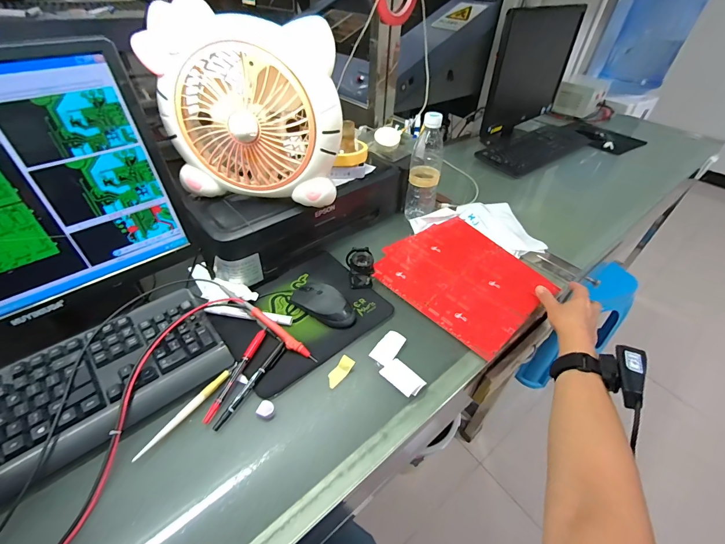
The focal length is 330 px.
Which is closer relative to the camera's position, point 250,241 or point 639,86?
point 250,241

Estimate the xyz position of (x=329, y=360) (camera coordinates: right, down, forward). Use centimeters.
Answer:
(-4.8, 12.8, 47.6)

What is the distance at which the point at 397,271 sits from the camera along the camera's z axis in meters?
0.61

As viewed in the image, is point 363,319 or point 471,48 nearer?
point 363,319

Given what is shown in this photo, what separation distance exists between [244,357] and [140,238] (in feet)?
0.75

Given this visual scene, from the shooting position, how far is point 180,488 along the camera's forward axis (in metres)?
0.37

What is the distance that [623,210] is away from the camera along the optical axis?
1572mm

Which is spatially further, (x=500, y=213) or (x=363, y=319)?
(x=500, y=213)

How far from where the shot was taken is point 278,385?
448mm

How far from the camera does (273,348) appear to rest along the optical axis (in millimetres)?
481

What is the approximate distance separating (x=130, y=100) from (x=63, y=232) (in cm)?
18.3

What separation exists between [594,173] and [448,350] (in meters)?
1.60

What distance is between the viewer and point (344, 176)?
2.011ft

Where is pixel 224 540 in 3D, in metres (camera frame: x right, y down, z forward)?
(-0.139, 0.269, 0.332)

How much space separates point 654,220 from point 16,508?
1987 millimetres

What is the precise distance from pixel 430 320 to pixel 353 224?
0.26 metres

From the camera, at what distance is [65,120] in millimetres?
373

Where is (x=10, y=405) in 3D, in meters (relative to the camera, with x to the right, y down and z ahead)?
(-0.397, 0.151, 0.374)

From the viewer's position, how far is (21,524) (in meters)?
0.33

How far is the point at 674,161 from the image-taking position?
4.628 feet

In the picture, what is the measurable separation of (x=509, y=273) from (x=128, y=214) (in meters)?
0.61

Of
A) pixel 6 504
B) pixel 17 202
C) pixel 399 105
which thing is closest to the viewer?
pixel 6 504

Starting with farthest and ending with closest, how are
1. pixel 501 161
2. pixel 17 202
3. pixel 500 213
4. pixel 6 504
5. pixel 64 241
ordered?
pixel 501 161, pixel 500 213, pixel 64 241, pixel 17 202, pixel 6 504
